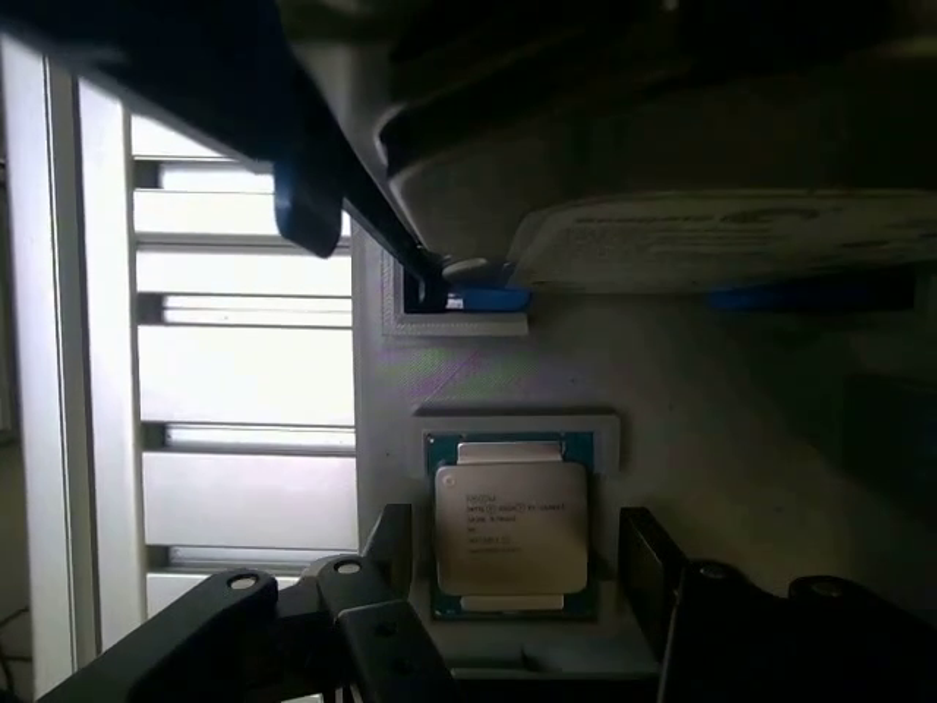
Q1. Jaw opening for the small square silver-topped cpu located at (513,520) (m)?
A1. 0.042 m wide.

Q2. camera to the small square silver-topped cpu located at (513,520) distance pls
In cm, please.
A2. The small square silver-topped cpu located at (513,520) sits about 15.8 cm away.

